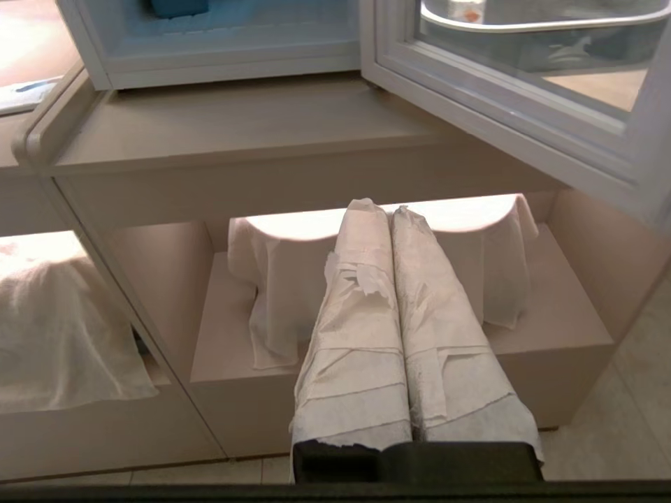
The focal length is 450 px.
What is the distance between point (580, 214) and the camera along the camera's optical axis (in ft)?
3.012

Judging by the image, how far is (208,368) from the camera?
34.05 inches

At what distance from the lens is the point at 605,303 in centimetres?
85.0

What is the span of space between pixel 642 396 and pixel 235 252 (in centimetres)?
109.8

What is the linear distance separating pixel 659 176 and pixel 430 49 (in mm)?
260

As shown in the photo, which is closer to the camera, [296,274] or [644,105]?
[644,105]

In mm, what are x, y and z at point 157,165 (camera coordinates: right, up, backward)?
(-194, 93, -501)

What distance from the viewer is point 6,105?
0.587m

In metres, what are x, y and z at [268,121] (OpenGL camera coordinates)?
(-0.077, 0.149, -0.526)

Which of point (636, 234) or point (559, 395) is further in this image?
point (559, 395)

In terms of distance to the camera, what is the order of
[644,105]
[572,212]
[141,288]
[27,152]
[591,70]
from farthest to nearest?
[572,212] > [141,288] > [27,152] > [591,70] > [644,105]

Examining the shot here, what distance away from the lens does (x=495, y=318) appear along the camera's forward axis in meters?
0.845

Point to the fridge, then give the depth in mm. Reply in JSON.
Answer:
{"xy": [214, 59], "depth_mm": 564}

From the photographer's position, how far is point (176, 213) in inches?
21.95

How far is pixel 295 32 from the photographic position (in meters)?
0.578

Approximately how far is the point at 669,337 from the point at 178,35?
143.6cm

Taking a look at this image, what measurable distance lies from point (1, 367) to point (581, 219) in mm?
1156

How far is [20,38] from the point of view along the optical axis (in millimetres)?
798
